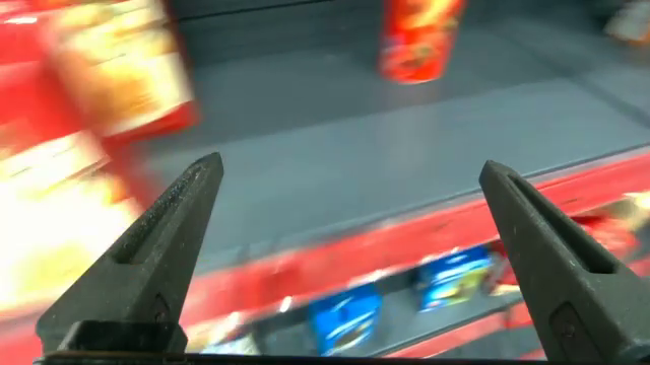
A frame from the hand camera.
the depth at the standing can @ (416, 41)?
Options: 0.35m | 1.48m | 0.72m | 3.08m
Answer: 0.35m
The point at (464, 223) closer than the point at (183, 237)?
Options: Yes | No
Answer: No
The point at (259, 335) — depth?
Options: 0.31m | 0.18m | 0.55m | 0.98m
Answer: 0.55m
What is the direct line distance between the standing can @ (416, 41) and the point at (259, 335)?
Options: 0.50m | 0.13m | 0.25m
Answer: 0.50m
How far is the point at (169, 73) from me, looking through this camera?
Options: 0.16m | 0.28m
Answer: 0.28m
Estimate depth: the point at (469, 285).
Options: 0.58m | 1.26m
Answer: 0.58m
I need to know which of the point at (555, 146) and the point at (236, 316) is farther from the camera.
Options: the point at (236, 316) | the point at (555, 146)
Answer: the point at (555, 146)
